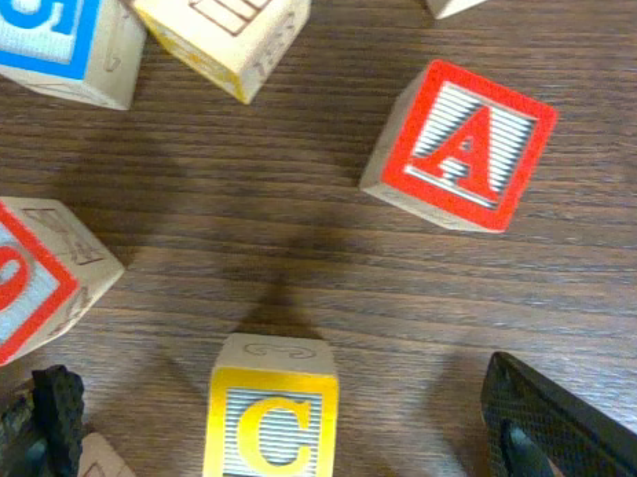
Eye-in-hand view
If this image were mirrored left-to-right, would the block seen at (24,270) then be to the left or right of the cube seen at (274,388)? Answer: Right
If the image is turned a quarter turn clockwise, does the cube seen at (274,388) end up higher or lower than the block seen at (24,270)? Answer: Lower
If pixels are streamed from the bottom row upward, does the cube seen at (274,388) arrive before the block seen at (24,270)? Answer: Yes
